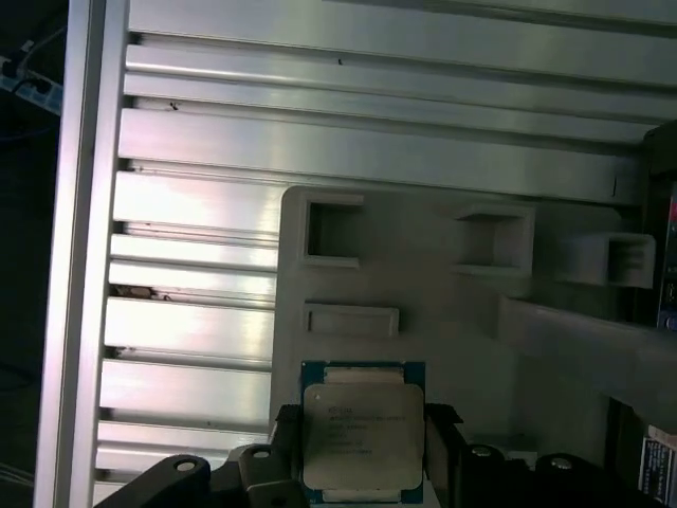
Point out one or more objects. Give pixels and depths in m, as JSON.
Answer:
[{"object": "cpu", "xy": [362, 434], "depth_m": 0.147}]

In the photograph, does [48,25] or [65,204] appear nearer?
[65,204]

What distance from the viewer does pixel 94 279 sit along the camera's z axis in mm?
263

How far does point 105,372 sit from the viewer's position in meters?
0.264

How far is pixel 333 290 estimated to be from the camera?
0.853ft

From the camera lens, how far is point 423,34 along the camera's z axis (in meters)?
0.266

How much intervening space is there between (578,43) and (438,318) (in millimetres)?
199

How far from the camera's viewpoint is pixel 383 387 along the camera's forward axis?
150mm

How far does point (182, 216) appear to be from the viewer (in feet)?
0.867

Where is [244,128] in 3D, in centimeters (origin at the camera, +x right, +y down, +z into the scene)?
(-5.8, -8.3, 26.4)

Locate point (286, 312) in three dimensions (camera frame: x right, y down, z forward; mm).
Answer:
(-31, 32, 259)

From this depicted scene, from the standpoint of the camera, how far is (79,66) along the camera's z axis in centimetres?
25.9

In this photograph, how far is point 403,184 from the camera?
0.267 m

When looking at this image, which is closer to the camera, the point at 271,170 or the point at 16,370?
the point at 271,170

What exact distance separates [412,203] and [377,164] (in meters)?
0.034

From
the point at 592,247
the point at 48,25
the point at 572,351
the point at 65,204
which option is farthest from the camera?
the point at 48,25

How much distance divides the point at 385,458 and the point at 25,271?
1228 millimetres

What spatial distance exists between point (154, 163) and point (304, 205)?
11.1 cm
